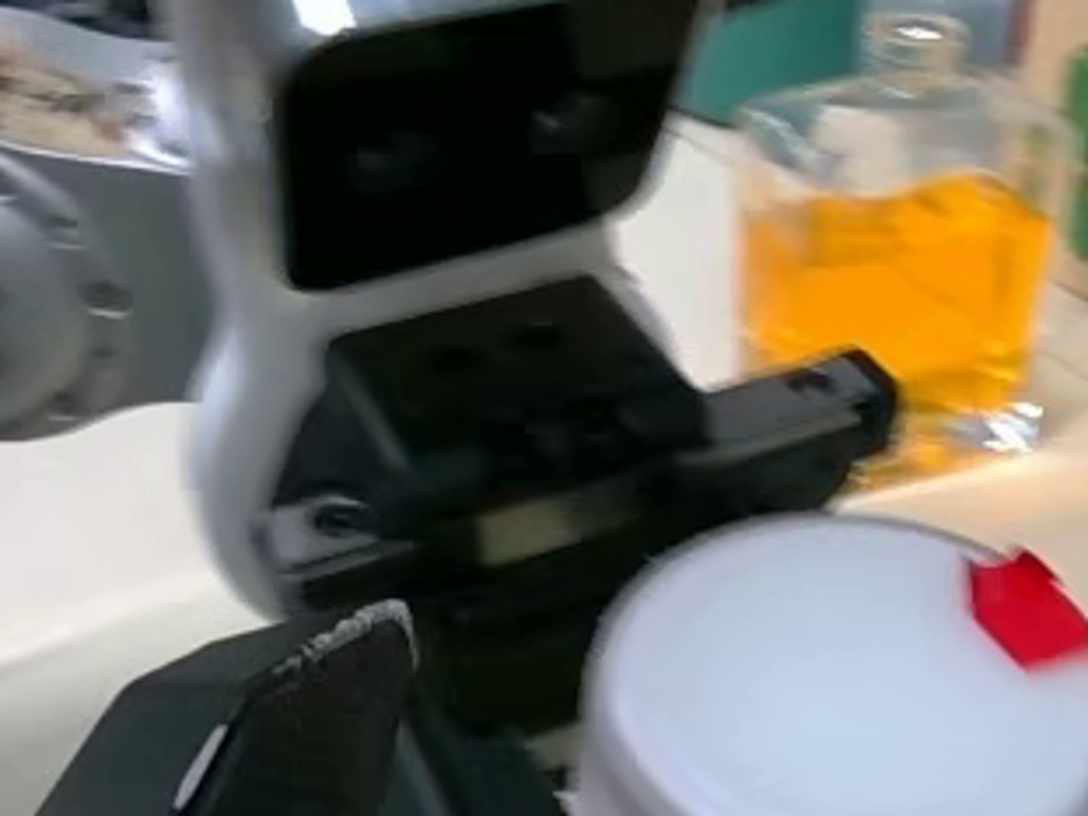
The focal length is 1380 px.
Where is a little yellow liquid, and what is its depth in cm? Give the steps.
Location: (925, 274)
Endpoints: (743, 320), (1033, 320)
Size in pixels = 1033 - 743 = 290 px
Real size ~ 9.1 cm
Depth = focal length * real size / size in pixels = 1380 * 9.1 / 290 = 43.3 cm
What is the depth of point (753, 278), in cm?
42.2
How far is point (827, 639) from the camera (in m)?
0.096
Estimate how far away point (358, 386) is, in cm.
14.5
